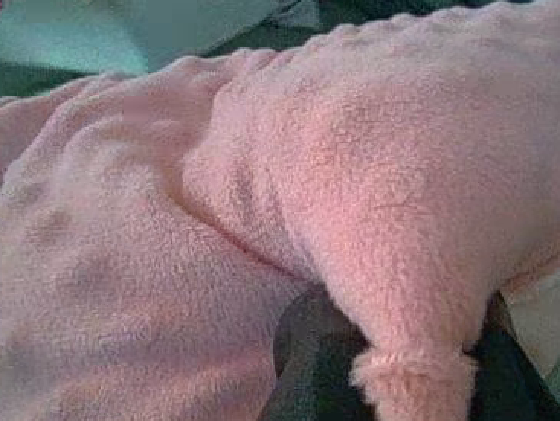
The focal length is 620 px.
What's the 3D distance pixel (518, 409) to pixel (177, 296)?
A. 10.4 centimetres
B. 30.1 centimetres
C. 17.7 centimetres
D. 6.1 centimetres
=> D
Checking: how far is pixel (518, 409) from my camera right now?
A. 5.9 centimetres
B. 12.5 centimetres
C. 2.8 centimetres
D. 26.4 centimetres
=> A
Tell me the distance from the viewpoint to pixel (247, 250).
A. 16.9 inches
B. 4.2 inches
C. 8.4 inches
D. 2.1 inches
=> B
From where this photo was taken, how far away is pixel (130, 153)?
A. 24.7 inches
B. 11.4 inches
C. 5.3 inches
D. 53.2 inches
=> C
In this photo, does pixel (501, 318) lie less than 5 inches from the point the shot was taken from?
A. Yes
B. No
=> A
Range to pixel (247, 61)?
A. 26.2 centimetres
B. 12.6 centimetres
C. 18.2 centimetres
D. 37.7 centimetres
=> C
